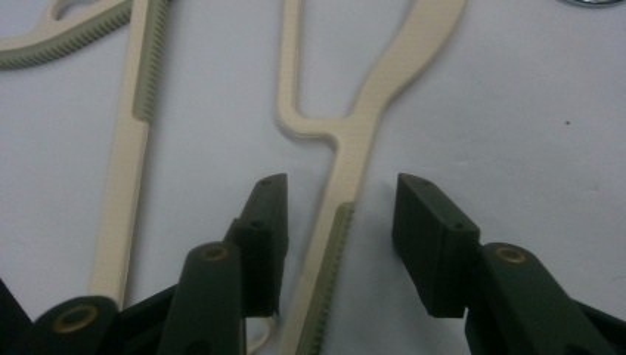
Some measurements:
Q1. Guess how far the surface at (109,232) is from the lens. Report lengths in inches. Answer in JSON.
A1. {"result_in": 4.5}

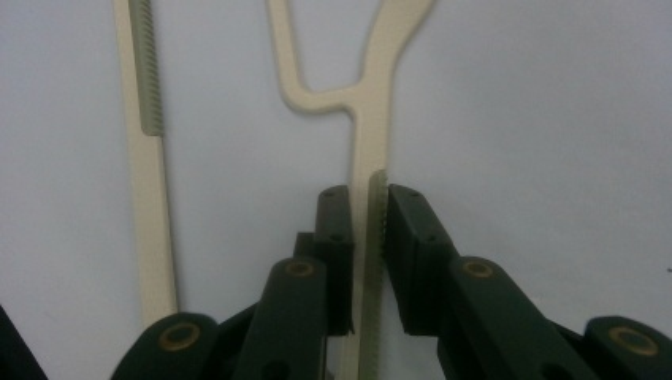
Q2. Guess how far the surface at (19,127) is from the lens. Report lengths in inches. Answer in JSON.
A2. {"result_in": 4.9}

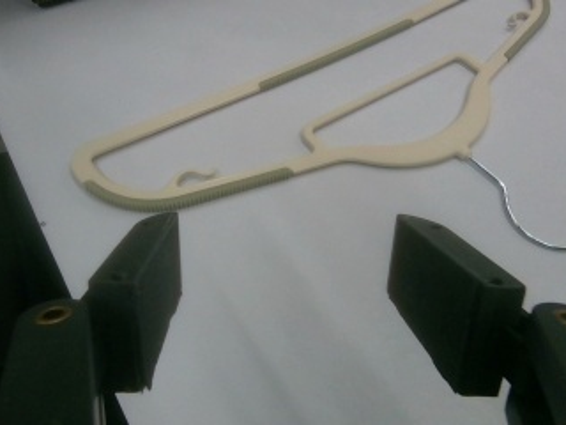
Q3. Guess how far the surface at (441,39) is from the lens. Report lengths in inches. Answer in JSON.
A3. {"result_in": 12.6}

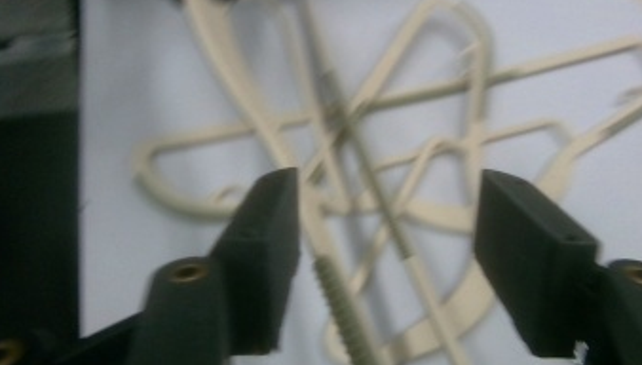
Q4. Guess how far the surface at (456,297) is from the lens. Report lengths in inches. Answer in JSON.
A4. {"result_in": 8.6}

